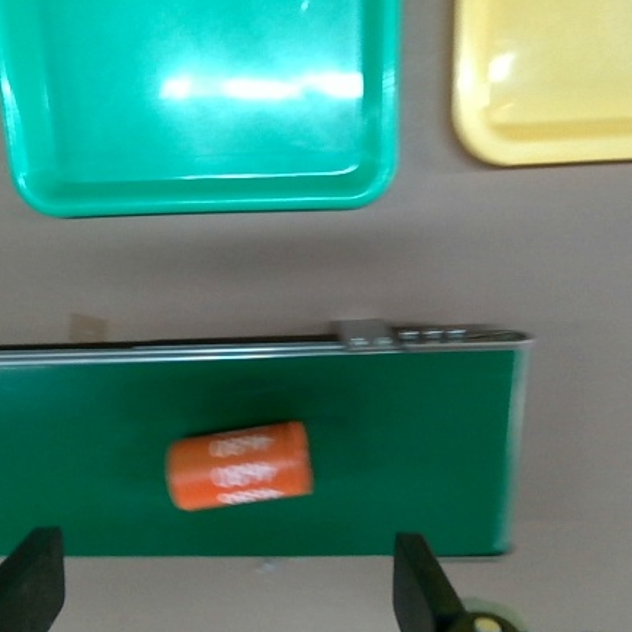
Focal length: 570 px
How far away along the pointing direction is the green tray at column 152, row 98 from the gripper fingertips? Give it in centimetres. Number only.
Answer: 23.4
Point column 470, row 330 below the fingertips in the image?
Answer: no
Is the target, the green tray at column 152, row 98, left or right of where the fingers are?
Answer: left
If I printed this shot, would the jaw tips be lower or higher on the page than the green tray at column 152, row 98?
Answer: lower
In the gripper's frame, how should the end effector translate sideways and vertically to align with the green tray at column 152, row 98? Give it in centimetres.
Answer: 6.6 to the left, 19.5 up
